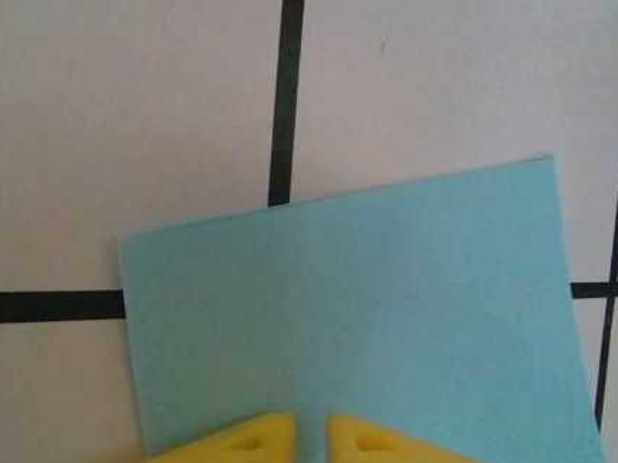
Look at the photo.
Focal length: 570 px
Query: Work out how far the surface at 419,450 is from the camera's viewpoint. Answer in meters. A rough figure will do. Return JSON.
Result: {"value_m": 0.08}
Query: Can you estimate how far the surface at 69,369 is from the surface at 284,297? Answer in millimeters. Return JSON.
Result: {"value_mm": 34}
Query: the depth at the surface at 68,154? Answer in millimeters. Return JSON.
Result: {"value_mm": 72}
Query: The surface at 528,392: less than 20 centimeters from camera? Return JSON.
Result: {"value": true}
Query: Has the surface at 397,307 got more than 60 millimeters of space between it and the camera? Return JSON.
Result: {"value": true}
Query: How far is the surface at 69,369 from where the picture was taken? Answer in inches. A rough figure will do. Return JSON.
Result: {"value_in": 3}
